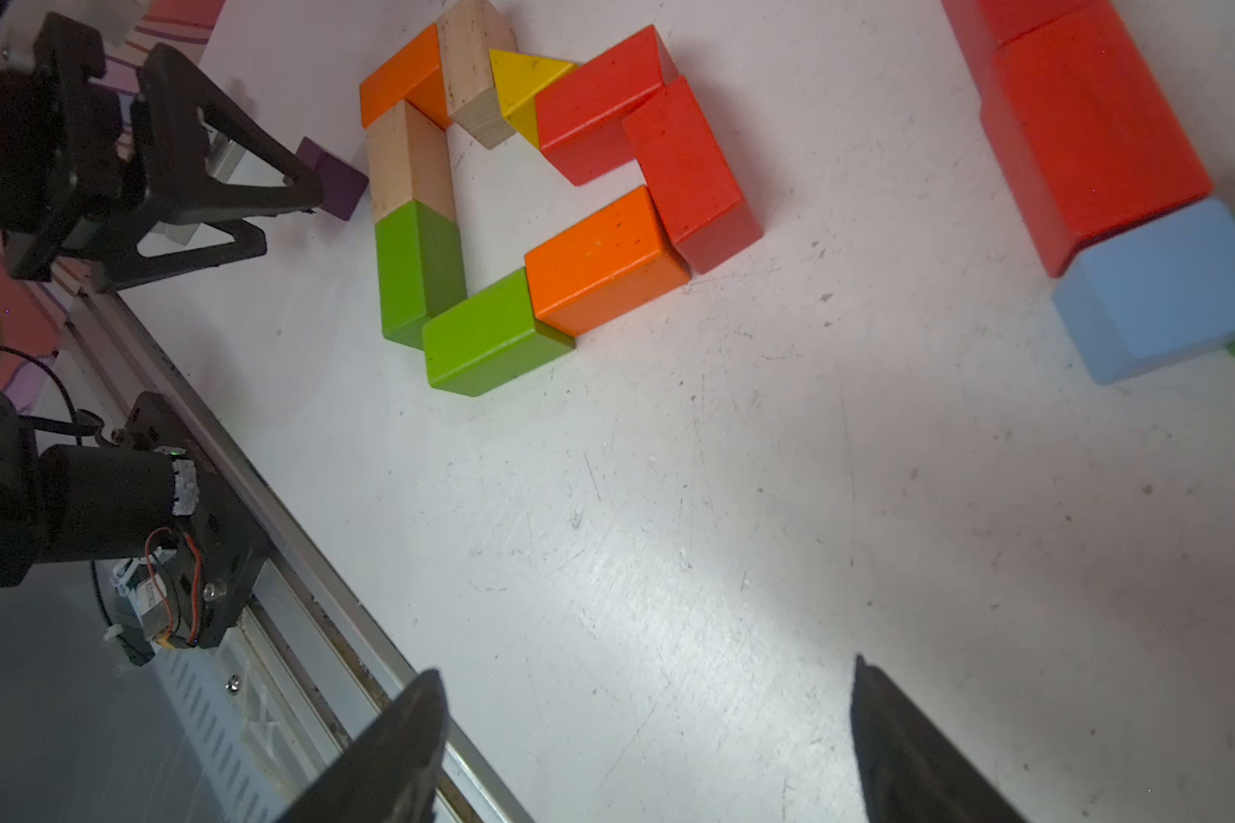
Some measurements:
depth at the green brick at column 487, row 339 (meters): 0.229
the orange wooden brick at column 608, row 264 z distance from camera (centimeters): 20.7
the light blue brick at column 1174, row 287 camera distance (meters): 0.128
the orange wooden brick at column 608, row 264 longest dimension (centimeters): 6.1
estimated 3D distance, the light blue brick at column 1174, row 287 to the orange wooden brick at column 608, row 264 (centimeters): 16.7
